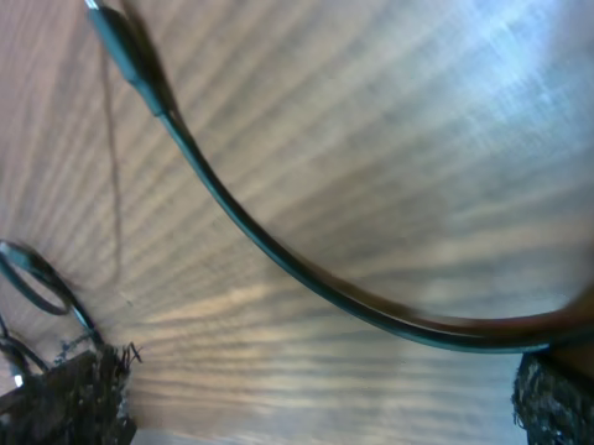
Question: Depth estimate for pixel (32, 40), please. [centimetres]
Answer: Depth: 17.4 centimeters.

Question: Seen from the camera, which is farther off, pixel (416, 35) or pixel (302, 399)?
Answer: Pixel (302, 399) lies farther out.

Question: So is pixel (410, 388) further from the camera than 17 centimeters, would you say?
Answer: No.

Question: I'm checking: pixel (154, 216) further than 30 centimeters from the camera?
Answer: No.

